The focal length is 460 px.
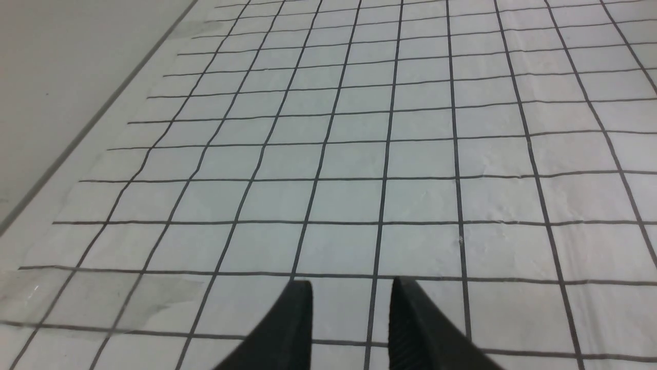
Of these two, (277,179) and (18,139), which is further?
(18,139)

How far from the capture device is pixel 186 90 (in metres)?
0.422

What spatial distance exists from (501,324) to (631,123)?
7.37 inches

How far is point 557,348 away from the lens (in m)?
0.207

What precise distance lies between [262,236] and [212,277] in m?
0.038

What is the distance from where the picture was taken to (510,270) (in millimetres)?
240

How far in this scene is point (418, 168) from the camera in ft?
1.004

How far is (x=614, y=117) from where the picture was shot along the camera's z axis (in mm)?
320

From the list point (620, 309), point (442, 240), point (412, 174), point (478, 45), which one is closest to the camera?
point (620, 309)

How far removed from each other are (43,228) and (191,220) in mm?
103

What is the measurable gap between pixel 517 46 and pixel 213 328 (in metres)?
0.340

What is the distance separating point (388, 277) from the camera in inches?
9.70

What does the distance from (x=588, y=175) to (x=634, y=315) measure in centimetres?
9.7

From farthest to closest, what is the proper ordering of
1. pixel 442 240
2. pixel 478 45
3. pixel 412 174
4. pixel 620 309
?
1. pixel 478 45
2. pixel 412 174
3. pixel 442 240
4. pixel 620 309

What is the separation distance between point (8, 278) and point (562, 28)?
1.545 ft

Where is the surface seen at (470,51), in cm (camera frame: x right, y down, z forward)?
(12.2, -12.3, 41.1)

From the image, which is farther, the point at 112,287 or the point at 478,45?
the point at 478,45

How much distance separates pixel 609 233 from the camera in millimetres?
249

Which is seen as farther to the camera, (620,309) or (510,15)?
(510,15)

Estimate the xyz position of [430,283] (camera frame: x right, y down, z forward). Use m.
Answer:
(0.051, 0.048, 0.240)

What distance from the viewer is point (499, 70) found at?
0.383 m

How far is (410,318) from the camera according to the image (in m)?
0.093

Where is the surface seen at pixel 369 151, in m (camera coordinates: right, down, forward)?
(0.026, -0.027, 0.326)
